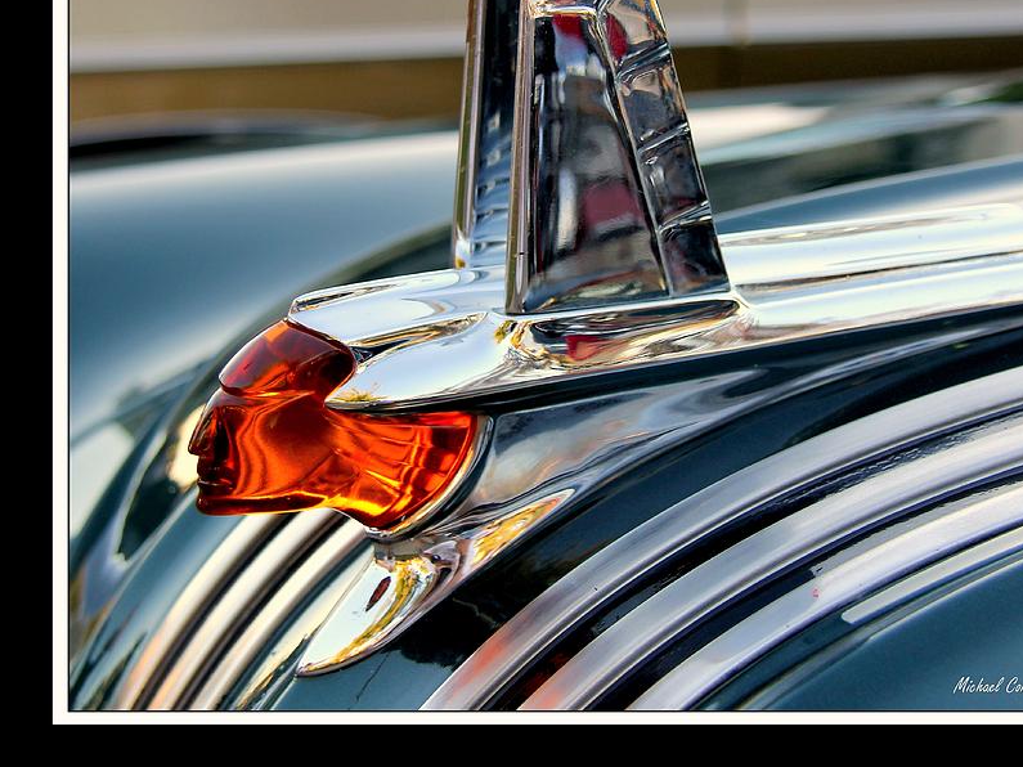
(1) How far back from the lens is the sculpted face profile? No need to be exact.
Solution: 46 cm
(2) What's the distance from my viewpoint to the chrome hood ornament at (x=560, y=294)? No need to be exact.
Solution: 47 cm
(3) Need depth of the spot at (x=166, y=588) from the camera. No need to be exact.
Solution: 54 cm
